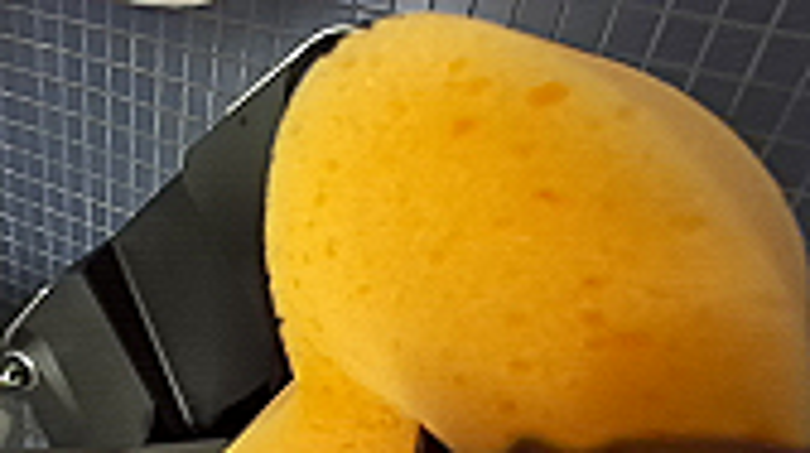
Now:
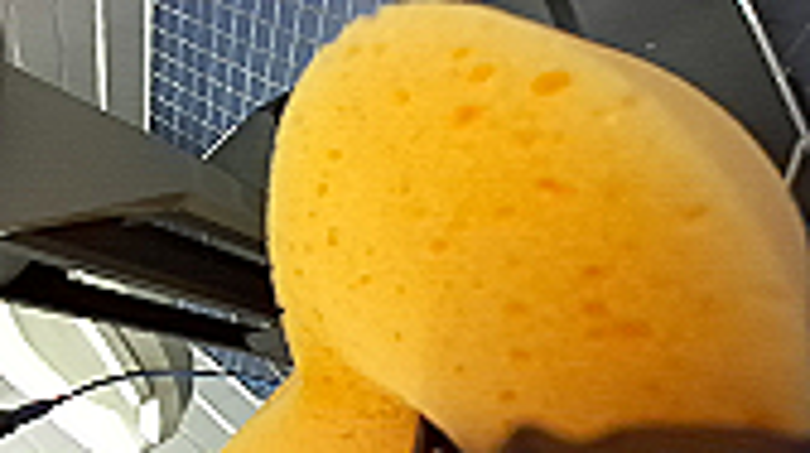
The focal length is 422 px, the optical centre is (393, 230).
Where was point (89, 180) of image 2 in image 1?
out of view
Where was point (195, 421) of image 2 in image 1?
out of view
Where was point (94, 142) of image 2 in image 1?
out of view
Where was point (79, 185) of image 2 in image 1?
out of view
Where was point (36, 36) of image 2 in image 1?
out of view
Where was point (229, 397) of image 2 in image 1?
out of view
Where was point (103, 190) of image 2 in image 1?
out of view
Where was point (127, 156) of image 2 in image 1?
out of view
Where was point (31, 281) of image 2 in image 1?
out of view
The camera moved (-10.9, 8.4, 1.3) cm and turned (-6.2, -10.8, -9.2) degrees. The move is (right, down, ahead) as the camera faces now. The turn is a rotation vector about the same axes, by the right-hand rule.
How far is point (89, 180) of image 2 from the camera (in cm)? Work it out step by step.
Match in image 1: out of view, so can't triangulate
Depth ≈ 18.8 cm
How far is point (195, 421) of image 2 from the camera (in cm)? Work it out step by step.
Match in image 1: out of view, so can't triangulate
Depth ≈ 113.6 cm
